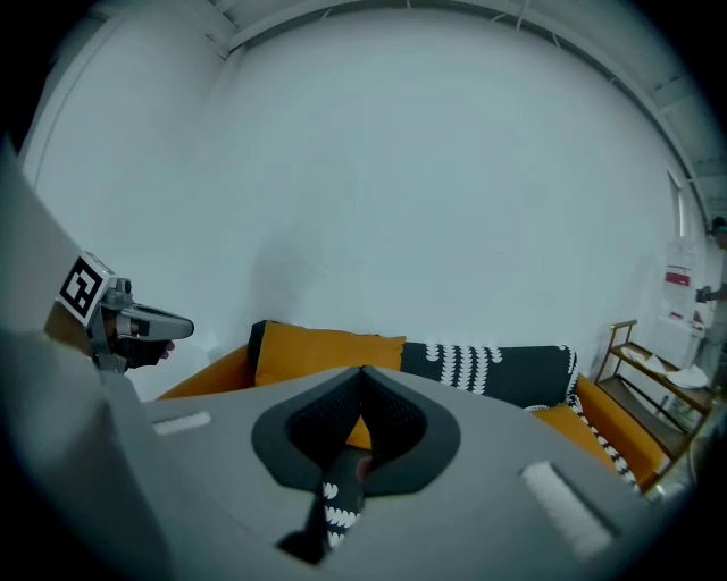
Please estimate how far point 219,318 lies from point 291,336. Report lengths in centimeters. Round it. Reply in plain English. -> Straight-line distance, point 219,318 to point 291,336: 66 cm.
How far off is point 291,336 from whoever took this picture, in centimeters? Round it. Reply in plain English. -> In camera coordinates, point 291,336 has a depth of 57 cm.
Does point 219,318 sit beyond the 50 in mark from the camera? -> no
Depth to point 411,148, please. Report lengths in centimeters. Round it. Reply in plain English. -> In camera coordinates, point 411,148 has a depth of 51 cm.
